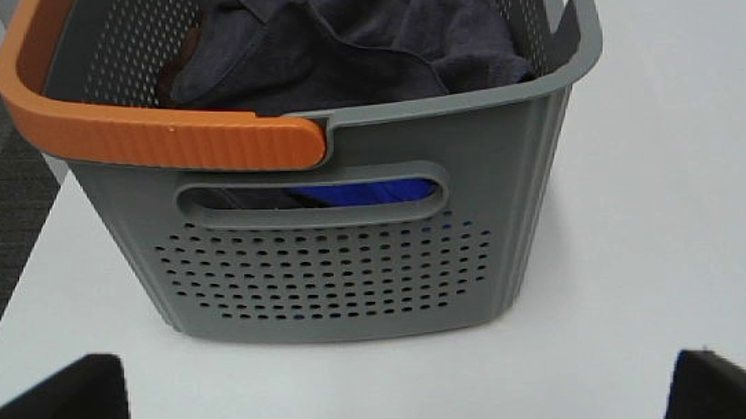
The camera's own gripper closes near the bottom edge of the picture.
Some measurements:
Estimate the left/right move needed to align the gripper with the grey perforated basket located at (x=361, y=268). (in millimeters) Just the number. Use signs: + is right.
-16
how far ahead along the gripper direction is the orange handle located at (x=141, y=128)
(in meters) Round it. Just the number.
0.16
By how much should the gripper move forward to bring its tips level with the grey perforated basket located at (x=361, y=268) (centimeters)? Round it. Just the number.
22
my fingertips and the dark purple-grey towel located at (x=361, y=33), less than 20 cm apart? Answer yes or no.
No
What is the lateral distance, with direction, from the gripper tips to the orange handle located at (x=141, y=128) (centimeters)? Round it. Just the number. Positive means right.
-10
